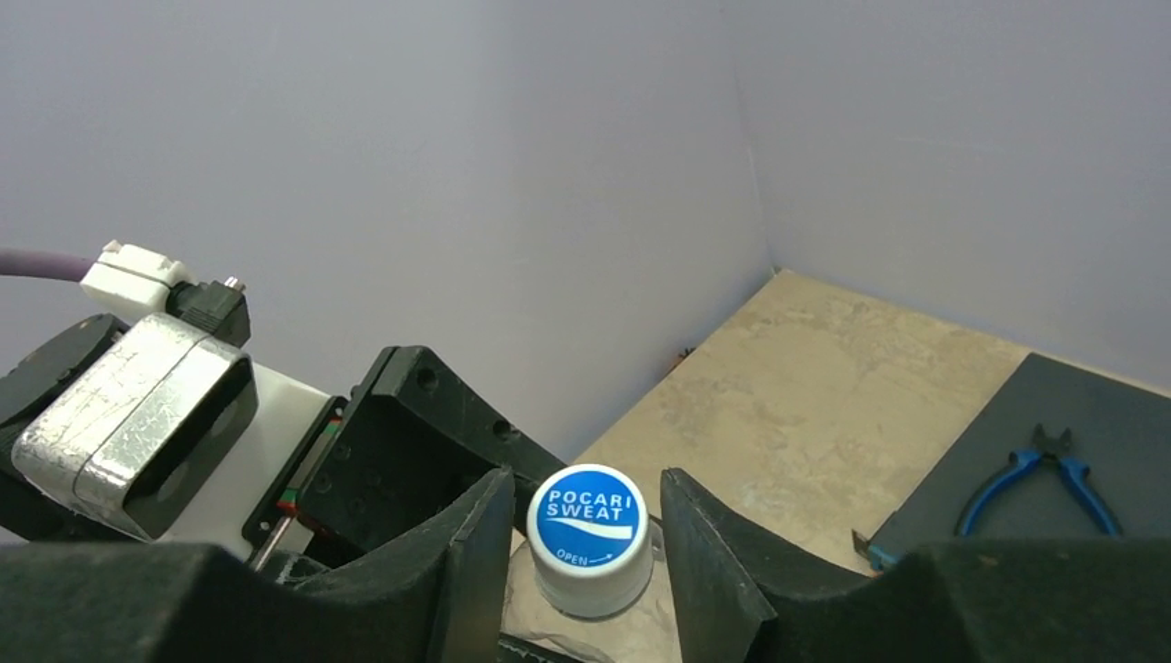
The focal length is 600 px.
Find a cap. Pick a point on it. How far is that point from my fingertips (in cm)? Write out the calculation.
Where the fingertips would meet: at (586, 486), depth: about 14.6 cm
Cap: at (587, 507), depth: about 14.7 cm
Forward = object depth - fingertip depth = 14.7 - 14.6 = 0.1 cm
Right of the fingertips: about 0.0 cm
Down from the fingertips: about 0.5 cm
Straight-line distance = sqrt(forward^2 + right^2 + down^2) = sqrt(0.1^2 + 0.0^2 + 0.5^2) = 0.5 cm
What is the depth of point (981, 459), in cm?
56.3
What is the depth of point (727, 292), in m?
0.90
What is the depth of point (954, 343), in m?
0.72
